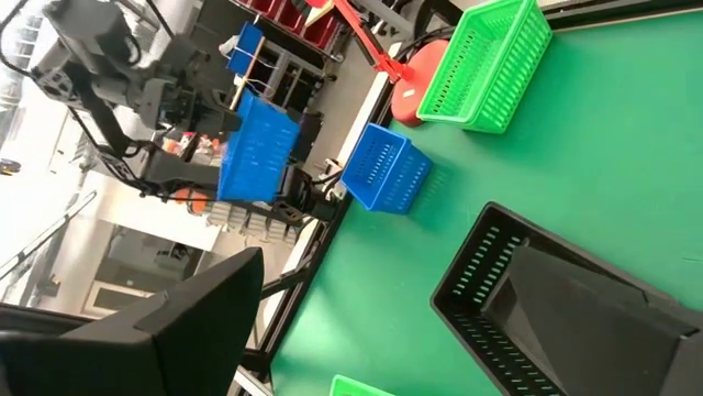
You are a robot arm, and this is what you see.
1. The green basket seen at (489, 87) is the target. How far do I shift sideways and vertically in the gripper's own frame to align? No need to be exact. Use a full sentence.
The alignment correction needed for the green basket seen at (489, 87) in the gripper's own frame is 0.13 meters right and 0.04 meters up.
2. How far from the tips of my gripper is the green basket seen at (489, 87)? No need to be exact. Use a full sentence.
Right now, the green basket seen at (489, 87) is 0.33 meters from the gripper tips.
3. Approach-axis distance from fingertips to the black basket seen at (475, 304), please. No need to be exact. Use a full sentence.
The gripper's remaining advance to be level with the black basket seen at (475, 304) is 0.19 meters.
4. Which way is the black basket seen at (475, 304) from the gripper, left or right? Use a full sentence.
Compared with the jaws, the black basket seen at (475, 304) is off to the right.
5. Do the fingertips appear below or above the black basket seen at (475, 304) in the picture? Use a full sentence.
The fingertips appear above the black basket seen at (475, 304) in the picture.
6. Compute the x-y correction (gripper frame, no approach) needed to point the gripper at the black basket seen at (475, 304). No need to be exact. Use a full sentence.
The in-plane displacement from the gripper axis to the black basket seen at (475, 304) amounts to 0.11 meters right and 0.16 meters down.
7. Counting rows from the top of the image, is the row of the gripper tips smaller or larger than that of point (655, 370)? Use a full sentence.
The row number is smaller for the gripper tips.
